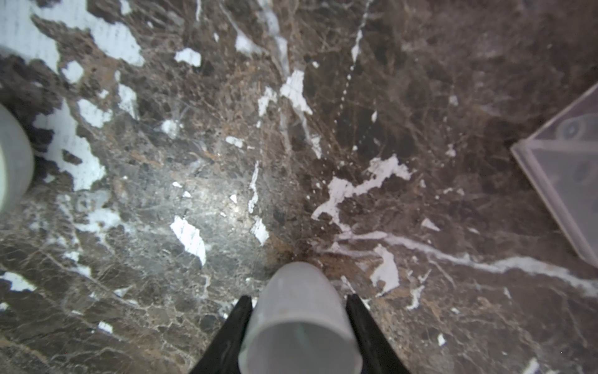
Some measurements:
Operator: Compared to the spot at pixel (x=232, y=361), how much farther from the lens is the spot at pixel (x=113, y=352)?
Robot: Subtracting the depth of the spot at pixel (x=232, y=361) from that of the spot at pixel (x=113, y=352) gives 68 mm.
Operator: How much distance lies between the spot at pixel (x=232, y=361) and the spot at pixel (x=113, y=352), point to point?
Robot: A straight line from the spot at pixel (x=232, y=361) to the spot at pixel (x=113, y=352) would be 128 mm long.
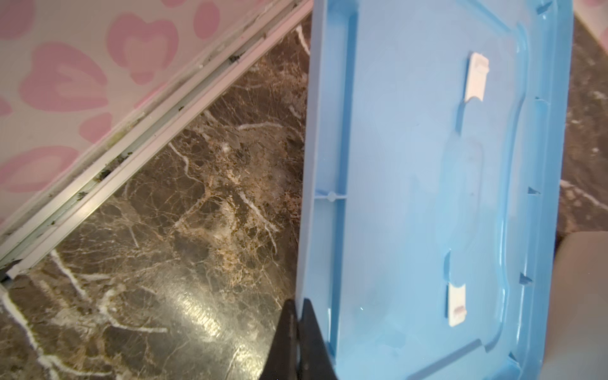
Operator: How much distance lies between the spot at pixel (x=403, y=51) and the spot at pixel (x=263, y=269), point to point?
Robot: A straight line from the spot at pixel (x=403, y=51) to the spot at pixel (x=263, y=269) would be 180 mm long.
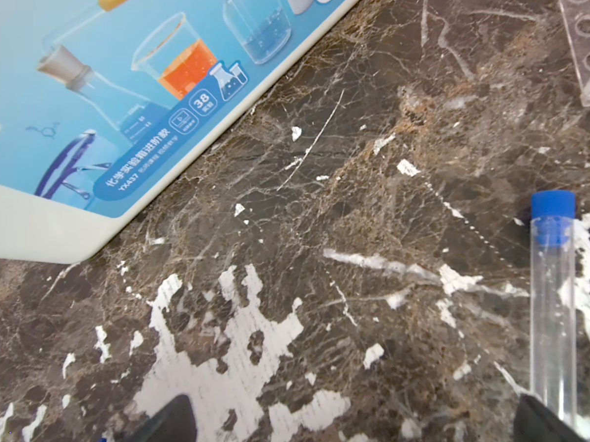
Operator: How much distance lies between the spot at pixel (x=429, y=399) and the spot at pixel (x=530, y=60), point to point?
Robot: A straight line from the spot at pixel (x=429, y=399) to the spot at pixel (x=530, y=60) would be 159 mm long.
